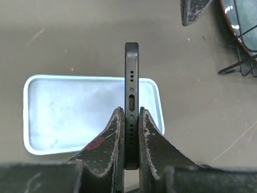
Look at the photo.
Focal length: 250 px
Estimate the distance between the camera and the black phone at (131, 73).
13.3 cm.
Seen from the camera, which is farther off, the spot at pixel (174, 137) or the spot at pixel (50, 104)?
The spot at pixel (174, 137).
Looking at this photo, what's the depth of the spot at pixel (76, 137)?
25.9 cm.
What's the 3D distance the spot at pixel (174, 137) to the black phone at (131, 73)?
19.8 cm.
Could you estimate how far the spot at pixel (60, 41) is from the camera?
27.6 cm.
